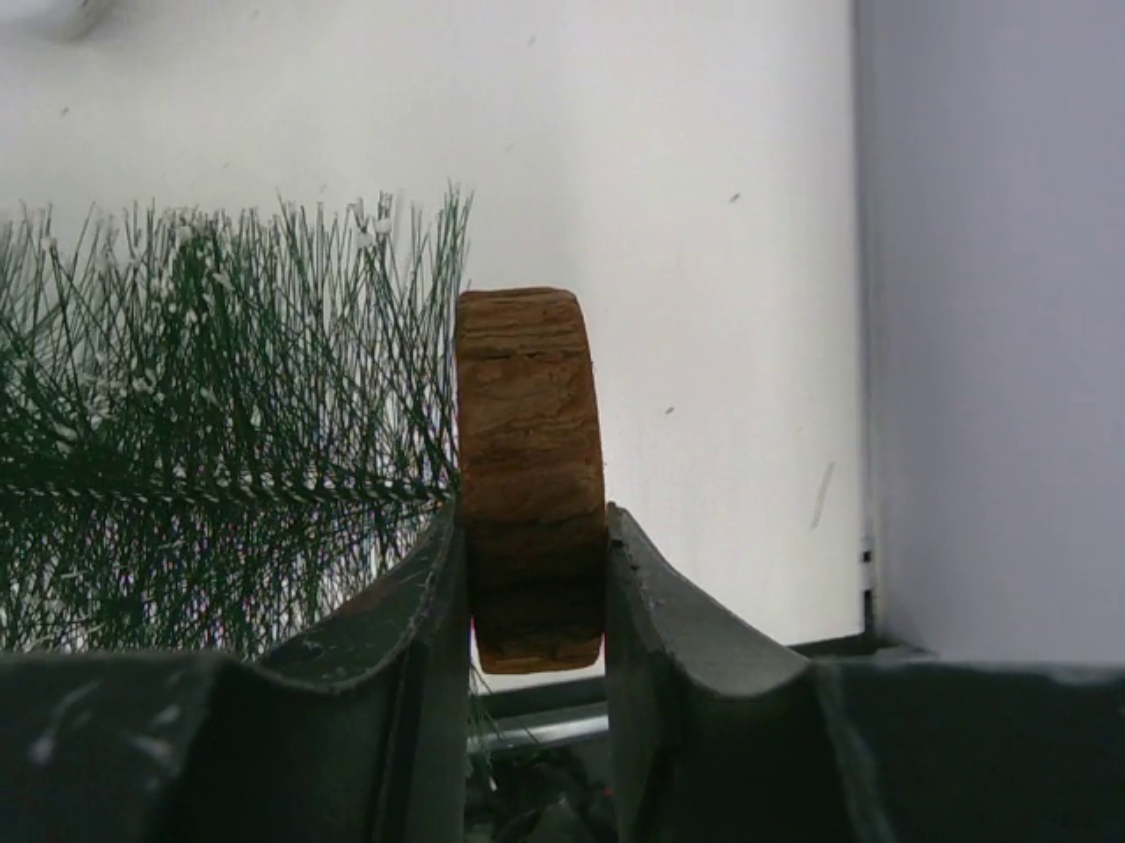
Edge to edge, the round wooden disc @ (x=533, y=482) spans 1 inch.
